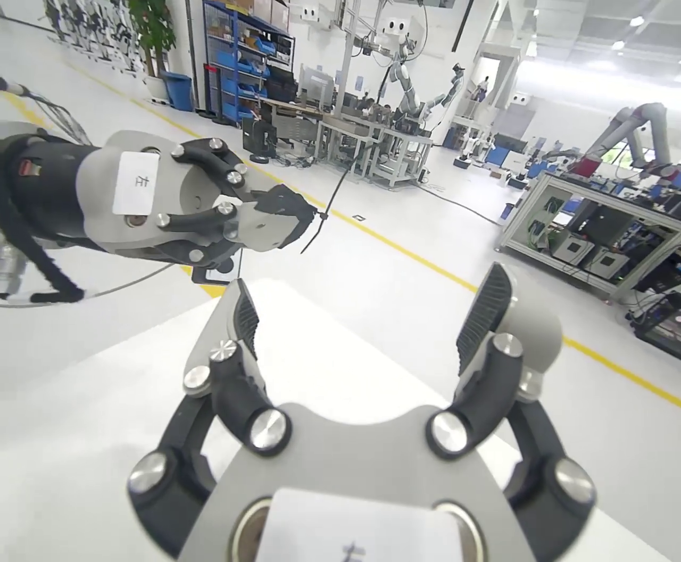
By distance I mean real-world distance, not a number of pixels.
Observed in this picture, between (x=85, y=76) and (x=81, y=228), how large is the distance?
6.726 m

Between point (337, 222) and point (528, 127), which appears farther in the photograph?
point (528, 127)

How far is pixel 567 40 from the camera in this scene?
179.21 inches

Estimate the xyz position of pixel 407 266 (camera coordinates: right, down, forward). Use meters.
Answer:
(0.401, 0.036, 2.067)

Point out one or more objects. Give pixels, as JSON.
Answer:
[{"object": "tie", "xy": [324, 215]}]

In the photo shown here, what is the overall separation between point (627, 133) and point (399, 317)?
2.999 metres

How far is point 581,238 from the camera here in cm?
241.4

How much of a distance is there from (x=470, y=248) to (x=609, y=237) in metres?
1.276

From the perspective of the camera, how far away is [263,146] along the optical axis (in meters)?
3.337

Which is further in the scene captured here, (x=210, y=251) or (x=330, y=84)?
(x=330, y=84)

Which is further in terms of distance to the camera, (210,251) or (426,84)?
(426,84)

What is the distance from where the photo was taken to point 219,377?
0.072 m

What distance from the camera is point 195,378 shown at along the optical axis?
2.94 inches

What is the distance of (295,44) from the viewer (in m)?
4.430

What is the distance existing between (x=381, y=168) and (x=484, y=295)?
4.064 m

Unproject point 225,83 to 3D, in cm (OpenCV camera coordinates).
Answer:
(-229.5, -303.5, 401.9)

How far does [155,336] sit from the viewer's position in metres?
0.371

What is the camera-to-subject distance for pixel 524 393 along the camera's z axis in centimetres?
7.0
